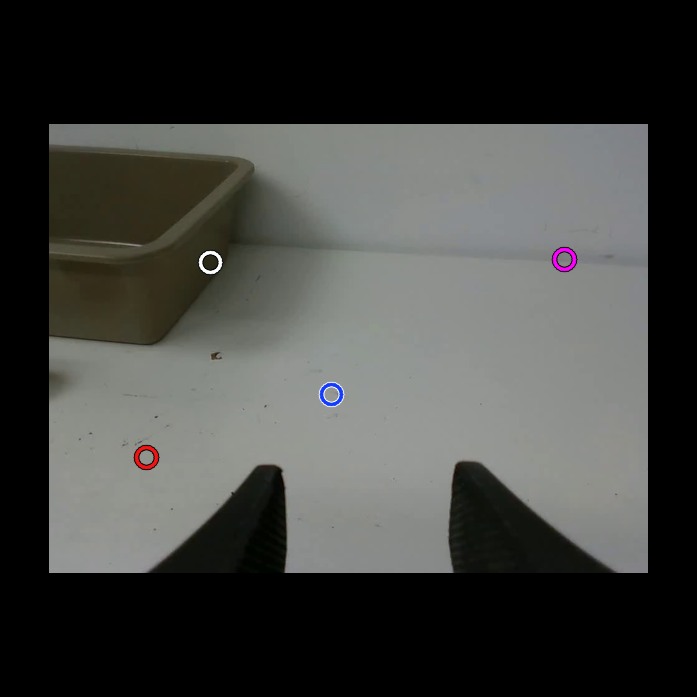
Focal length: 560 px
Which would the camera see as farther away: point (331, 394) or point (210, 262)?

point (210, 262)

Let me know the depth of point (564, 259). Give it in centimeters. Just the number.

59.2

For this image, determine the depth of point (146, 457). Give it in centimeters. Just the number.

33.2

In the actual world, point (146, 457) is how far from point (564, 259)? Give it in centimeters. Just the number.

45.8

